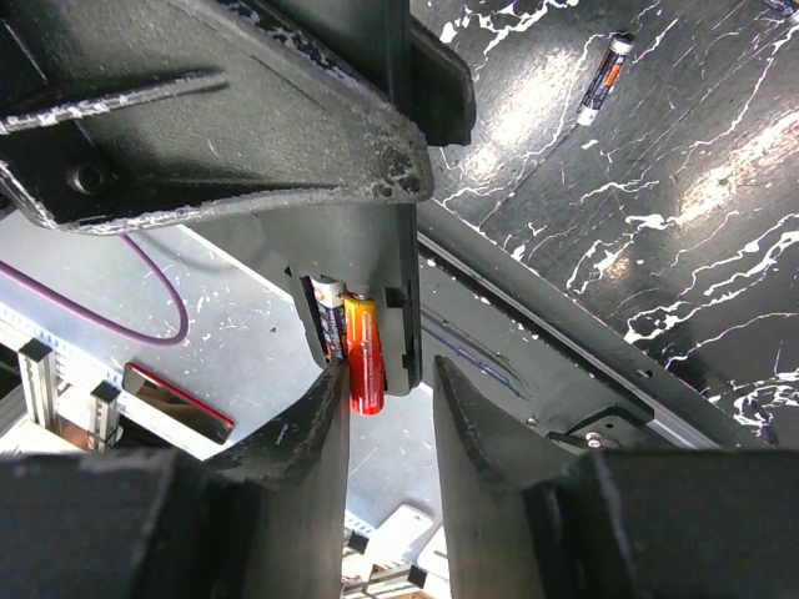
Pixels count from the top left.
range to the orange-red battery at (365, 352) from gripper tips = 0.7 in.
